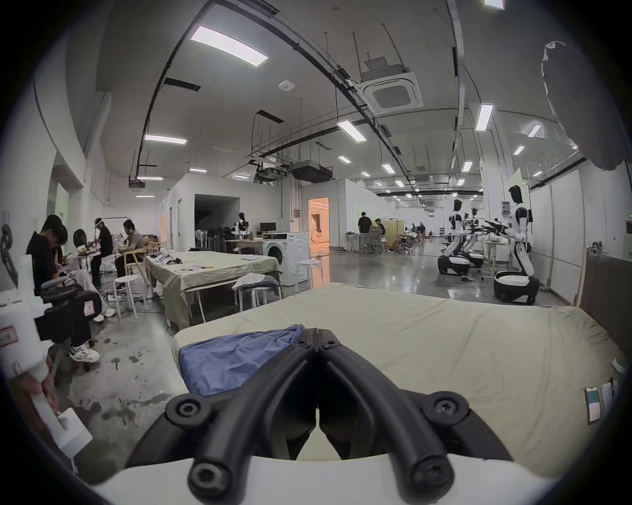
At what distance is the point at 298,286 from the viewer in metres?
3.006

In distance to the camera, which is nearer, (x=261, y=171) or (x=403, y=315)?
(x=403, y=315)

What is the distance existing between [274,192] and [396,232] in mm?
5813

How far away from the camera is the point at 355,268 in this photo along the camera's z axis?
462.6 cm

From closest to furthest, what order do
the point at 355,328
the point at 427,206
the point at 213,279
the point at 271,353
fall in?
the point at 271,353
the point at 355,328
the point at 213,279
the point at 427,206

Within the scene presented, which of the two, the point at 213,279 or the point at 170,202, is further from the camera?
the point at 170,202

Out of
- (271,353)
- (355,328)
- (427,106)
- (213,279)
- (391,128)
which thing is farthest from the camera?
(391,128)

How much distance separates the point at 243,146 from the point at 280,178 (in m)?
2.589

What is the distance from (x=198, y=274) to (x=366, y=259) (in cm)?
534.7

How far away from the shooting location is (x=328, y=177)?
779.4 cm

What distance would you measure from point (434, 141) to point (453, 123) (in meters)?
1.691

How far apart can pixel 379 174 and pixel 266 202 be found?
5.980 meters

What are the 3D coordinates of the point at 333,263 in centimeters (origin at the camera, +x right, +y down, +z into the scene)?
(50.8, 31.4, 542.7)

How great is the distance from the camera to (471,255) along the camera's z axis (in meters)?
3.738

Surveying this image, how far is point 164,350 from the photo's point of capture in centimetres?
103.1

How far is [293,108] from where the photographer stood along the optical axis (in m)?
5.316

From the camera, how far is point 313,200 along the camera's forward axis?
8.613 meters

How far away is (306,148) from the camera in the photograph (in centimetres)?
802.9

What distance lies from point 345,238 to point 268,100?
6092mm

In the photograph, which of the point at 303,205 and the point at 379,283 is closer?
the point at 379,283

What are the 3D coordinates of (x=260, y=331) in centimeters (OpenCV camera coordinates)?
(-21.3, 30.4, 66.6)

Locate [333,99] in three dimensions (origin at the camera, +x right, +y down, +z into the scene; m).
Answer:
(0.567, -4.992, 4.737)

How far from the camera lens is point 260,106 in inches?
194.51
